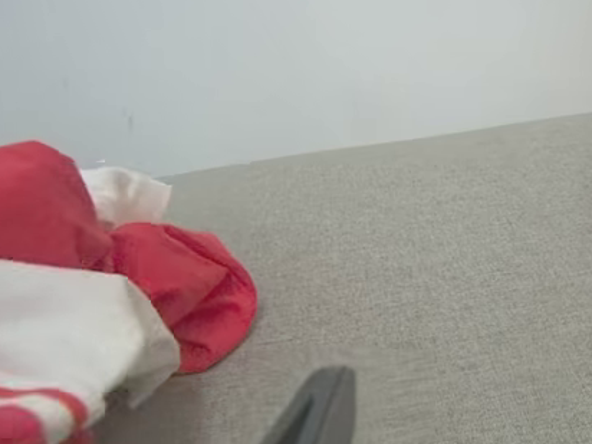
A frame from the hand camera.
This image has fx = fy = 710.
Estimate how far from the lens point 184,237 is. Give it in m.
0.285 meters
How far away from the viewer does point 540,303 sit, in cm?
27.0 centimeters
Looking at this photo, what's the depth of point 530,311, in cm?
26.6 centimeters
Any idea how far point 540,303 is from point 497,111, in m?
0.421 meters
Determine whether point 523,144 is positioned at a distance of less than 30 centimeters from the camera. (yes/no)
no
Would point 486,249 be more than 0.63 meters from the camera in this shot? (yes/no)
no
